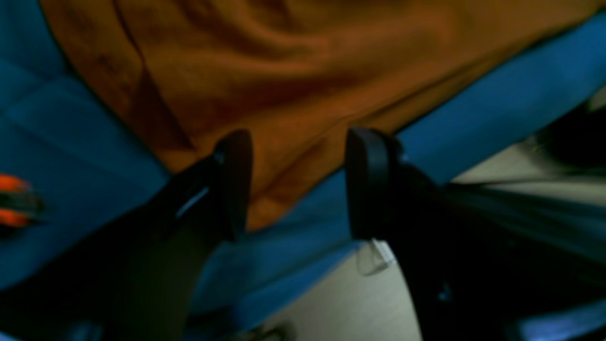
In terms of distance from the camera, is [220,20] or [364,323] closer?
[220,20]

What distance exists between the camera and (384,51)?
6.70 inches

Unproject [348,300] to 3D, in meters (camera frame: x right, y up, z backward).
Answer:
(0.029, -0.092, -0.185)

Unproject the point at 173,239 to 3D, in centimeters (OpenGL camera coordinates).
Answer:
(-3.4, -1.7, -6.4)

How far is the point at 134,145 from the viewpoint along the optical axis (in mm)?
160

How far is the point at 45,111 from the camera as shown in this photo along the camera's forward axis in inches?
6.06

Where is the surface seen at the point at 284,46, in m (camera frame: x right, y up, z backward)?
(-0.015, 0.081, -0.163)

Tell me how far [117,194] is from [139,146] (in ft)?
0.111

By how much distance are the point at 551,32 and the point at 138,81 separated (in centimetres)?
28.2

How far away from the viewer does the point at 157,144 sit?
0.162m

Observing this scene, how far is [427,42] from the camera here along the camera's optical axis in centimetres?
17.2

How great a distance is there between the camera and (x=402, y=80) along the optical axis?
17.2 centimetres

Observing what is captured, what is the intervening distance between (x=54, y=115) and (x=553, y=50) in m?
0.338

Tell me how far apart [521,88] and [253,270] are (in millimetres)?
229

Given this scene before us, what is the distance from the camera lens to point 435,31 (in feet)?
0.564

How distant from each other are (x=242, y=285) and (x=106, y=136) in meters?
0.129

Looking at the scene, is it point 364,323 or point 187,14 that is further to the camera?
point 364,323

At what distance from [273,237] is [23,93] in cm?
17.6

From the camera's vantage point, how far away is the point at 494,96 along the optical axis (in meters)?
0.181

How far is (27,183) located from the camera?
0.512ft
